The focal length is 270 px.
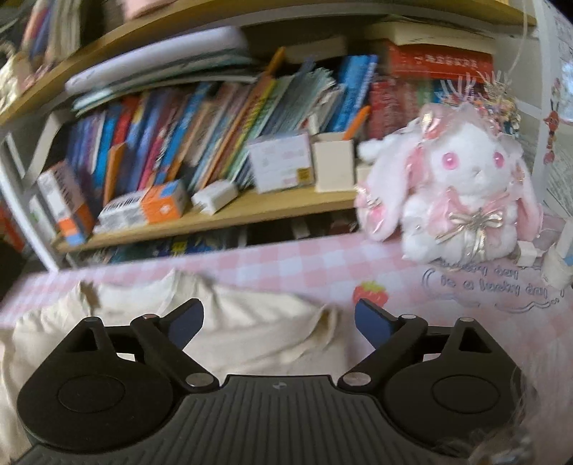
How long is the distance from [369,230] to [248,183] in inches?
7.59

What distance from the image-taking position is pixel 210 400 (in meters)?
0.048

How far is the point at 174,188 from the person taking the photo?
371mm

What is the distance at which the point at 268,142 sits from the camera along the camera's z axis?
33.9 cm

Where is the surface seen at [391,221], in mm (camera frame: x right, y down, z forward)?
(120, -19, 267)

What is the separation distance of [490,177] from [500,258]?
11.4cm

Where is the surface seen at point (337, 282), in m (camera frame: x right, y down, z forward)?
(0.062, 0.047, 0.278)

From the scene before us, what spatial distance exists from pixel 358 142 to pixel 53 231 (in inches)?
24.03

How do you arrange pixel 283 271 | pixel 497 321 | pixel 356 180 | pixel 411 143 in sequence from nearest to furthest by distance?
pixel 497 321 < pixel 411 143 < pixel 283 271 < pixel 356 180

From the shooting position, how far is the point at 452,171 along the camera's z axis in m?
0.215

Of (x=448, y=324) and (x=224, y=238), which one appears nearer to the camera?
(x=448, y=324)

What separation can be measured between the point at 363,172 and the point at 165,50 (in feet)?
0.916

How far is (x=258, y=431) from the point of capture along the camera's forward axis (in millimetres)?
41

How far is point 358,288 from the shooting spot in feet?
0.872

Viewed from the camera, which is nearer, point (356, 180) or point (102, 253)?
point (356, 180)

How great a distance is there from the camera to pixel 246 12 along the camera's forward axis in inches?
9.63

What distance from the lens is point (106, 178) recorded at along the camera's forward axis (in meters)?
0.381

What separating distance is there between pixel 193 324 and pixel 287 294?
0.168 m

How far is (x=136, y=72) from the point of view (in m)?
0.237

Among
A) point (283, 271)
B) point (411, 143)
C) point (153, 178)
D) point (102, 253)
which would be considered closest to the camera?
point (411, 143)

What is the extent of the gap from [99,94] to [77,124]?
0.369 ft

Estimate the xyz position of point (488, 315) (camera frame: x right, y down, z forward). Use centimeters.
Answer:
(20.8, 7.6, 19.6)
